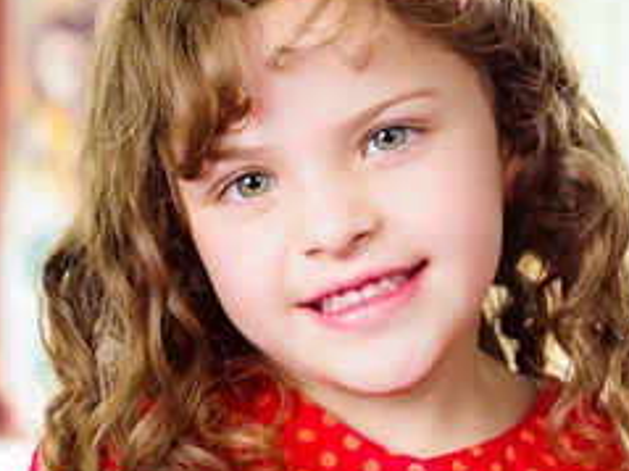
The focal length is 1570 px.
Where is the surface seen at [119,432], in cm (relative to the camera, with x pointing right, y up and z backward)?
(-14, -14, -113)

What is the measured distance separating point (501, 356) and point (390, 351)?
38 centimetres

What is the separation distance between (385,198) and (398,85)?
7 centimetres

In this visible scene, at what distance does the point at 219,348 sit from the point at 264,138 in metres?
0.26

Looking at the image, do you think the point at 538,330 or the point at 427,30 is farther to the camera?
the point at 538,330

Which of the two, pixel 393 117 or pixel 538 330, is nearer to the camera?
pixel 393 117

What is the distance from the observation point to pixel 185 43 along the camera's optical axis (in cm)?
108

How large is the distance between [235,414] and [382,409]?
0.11 meters

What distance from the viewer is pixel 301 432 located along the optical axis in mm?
1159

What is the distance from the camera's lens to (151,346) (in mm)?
1148

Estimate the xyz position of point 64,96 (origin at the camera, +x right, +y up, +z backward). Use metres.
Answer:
(-0.77, 0.43, -4.84)

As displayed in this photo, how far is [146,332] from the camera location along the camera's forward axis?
1160 millimetres

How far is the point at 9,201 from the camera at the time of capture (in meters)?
4.73

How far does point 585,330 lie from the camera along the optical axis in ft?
4.32

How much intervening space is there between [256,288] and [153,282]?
0.15 metres

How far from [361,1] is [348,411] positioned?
0.31 meters

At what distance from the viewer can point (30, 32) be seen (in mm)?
4761

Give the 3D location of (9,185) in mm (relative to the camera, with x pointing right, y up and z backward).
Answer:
(-927, 153, -4727)

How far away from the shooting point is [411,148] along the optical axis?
1033 millimetres

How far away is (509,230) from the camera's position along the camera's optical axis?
136 centimetres

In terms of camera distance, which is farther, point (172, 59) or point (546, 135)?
point (546, 135)
